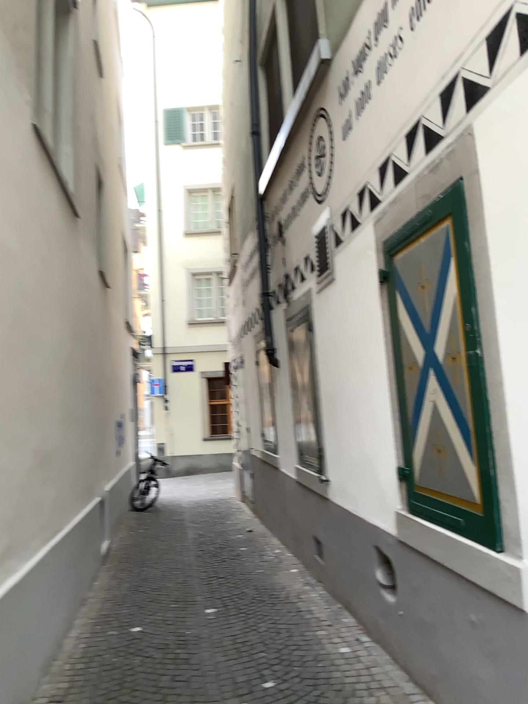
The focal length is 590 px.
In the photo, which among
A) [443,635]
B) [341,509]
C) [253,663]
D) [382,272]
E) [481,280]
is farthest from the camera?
[341,509]

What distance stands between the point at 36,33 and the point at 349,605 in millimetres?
4681

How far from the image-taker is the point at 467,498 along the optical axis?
8.22 feet

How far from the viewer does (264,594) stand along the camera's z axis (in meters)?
4.93

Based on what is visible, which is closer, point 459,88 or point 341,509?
point 459,88

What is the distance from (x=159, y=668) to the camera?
3664 millimetres

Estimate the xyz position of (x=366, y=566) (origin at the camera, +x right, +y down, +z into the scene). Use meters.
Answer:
(0.67, 1.45, 3.92)

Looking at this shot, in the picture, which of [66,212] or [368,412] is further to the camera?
[66,212]

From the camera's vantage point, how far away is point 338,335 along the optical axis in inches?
169

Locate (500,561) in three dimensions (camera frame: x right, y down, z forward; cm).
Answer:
(89, 80, 223)

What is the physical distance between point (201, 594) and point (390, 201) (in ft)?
11.9

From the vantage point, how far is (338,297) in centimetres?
423

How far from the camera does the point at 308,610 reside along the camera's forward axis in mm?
4469

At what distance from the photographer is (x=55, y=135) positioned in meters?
4.61

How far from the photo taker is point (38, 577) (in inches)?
142

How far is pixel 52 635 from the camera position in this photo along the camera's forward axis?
3.83m

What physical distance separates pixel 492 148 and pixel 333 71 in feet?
7.58

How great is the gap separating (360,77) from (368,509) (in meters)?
2.70

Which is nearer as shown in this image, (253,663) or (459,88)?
(459,88)

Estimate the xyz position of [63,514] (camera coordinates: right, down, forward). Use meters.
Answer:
(-1.53, 1.25, 4.46)

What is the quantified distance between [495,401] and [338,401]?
219 centimetres

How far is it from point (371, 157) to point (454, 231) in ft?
3.80

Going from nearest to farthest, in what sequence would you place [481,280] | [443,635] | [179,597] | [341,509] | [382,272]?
[481,280]
[443,635]
[382,272]
[341,509]
[179,597]
